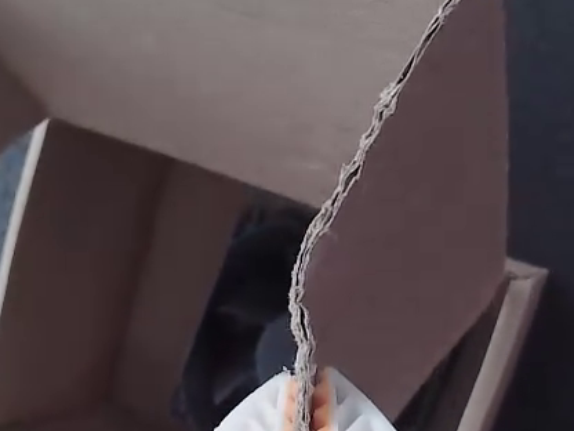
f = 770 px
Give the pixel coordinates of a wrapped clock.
Not visible
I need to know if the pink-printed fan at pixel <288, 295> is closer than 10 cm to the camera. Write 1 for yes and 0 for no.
Can't see any pink-printed fan
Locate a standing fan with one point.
No standing fan in this image
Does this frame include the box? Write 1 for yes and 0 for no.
1
